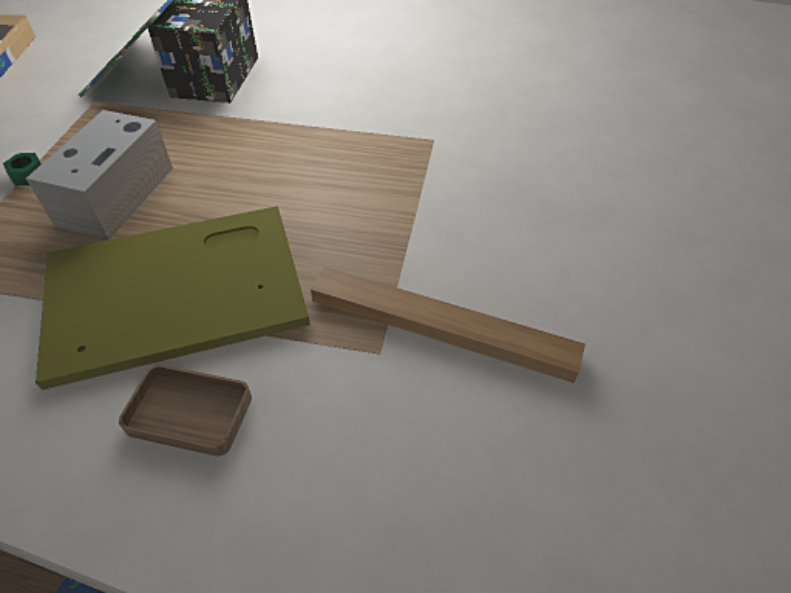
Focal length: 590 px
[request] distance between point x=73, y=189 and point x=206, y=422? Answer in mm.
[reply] 248
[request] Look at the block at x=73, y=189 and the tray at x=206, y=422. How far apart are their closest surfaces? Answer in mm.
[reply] 172
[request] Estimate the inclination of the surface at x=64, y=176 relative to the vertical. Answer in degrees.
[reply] 90
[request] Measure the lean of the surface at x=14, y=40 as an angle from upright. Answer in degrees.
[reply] 1
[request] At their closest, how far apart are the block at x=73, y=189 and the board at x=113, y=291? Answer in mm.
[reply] 12
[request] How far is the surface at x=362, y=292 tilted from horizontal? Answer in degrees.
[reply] 0
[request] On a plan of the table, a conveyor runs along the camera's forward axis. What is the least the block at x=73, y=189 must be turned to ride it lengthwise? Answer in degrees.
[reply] 18
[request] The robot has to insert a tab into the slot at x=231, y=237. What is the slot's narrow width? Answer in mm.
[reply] 22
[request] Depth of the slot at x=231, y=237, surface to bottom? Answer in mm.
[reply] 4
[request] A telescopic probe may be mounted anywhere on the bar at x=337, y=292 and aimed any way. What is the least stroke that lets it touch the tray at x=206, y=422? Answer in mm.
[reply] 98
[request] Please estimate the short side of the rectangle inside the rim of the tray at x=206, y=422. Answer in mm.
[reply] 51
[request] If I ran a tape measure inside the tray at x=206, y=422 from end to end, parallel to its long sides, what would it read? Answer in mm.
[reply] 78
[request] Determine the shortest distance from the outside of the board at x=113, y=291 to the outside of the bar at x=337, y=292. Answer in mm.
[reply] 7
